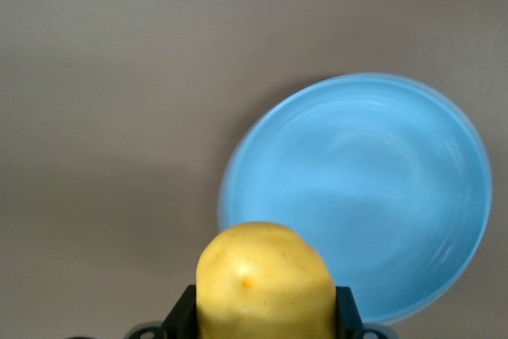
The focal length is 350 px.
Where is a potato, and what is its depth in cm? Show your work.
Pixel: (266, 291)
Edge pixels: (197, 307), (334, 307)
Size in pixels = 334 - 197 = 137 px
Physical size ≈ 5.3 cm
Depth = focal length * physical size / size in pixels = 350 * 5.3 / 137 = 13.5 cm
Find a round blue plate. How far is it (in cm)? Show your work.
Pixel: (366, 162)
Edge pixels: (262, 118), (474, 252)
Size in pixels = sqrt((474 - 262)^2 + (252 - 118)^2) = 251 px
Physical size ≈ 19.9 cm
Depth = focal length * physical size / size in pixels = 350 * 19.9 / 251 = 27.7 cm
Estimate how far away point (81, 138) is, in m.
0.27
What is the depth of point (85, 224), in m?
0.29
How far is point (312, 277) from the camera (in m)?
0.14
